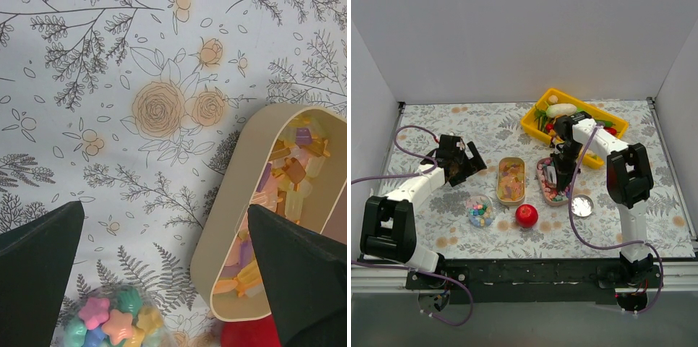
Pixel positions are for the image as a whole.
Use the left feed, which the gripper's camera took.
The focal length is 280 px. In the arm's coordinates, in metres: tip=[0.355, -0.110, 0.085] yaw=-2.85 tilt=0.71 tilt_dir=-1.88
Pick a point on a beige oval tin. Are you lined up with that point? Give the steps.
Beige oval tin: at (219, 238)
Where the gripper would land if lowered vertically: (125, 175)
Gap right in the picture ≈ 0.064 m
Gap up in the picture ≈ -0.052 m
Picture right, in the arm's axes = (cos(yaw), sin(yaw)) = (cos(-2.85), sin(-2.85)) = (-0.958, -0.287)
Picture up, in the arm's axes = (-sin(yaw), cos(yaw)) = (0.287, -0.958)
Move = gap right * picture right + gap up * picture up = 0.064 * (-0.958, -0.287) + (-0.052) * (0.287, -0.958) = (-0.076, 0.031) m
New position = tip + move = (0.355, -0.110) + (-0.076, 0.031) = (0.279, -0.079) m
Length of the move = sqrt((-0.076)^2 + 0.031^2) = 0.082 m
Lined up (within 0.02 m)? 0.082 >= 0.02, so no
